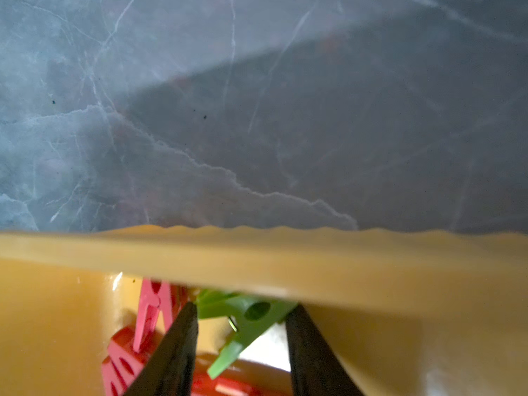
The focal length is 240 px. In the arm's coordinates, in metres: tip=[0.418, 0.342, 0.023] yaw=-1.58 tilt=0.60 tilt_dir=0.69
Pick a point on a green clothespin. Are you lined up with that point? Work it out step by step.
Green clothespin: pixel (256, 313)
Going straight down, the gripper lands at: (234, 314)
Error right in the image ≈ 0.010 m
Error up in the image ≈ 0.004 m
Image right, in the arm's axes = (cos(yaw), sin(yaw)) = (cos(-1.58), sin(-1.58)) = (-0.009, -1.000)
Image up, in the arm's axes = (-sin(yaw), cos(yaw)) = (1.000, -0.009)
Move = error right · image right + error up · image up = 0.010 · (-0.009, -1.000) + 0.004 · (1.000, -0.009) = (0.004, -0.010) m
New position = tip + move = (0.418, 0.342) + (0.004, -0.010) = (0.422, 0.332) m
Distance to move = √(0.004² + (-0.010)²) = 0.011 m
Lined up (within 0.02 m)? 0.011 < 0.02, so yes
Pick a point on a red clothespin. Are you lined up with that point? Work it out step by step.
Red clothespin: pixel (162, 297)
Going straight down, the gripper lands at: (234, 314)
Error right in the image ≈ -0.034 m
Error up in the image ≈ 0.002 m
Image right, in the arm's axes = (cos(yaw), sin(yaw)) = (cos(-1.58), sin(-1.58)) = (-0.009, -1.000)
Image up, in the arm's axes = (-sin(yaw), cos(yaw)) = (1.000, -0.009)
Move = error right · image right + error up · image up = -0.034 · (-0.009, -1.000) + 0.002 · (1.000, -0.009) = (0.002, 0.034) m
New position = tip + move = (0.418, 0.342) + (0.002, 0.034) = (0.420, 0.376) m
Distance to move = √(0.002² + 0.034²) = 0.034 m
Lined up (within 0.02 m)? 0.034 ≥ 0.02, so no
